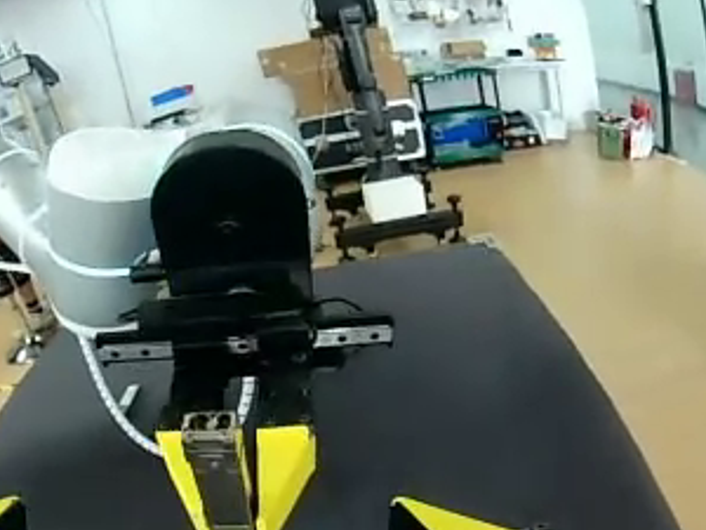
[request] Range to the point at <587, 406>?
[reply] 38.9 cm
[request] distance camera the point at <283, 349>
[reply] 20.2 cm
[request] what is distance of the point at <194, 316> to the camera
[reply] 20.0 cm
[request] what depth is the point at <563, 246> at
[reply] 227.1 cm
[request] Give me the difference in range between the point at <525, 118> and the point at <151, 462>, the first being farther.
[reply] 343.4 cm
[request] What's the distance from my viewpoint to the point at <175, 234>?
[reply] 20.4 cm
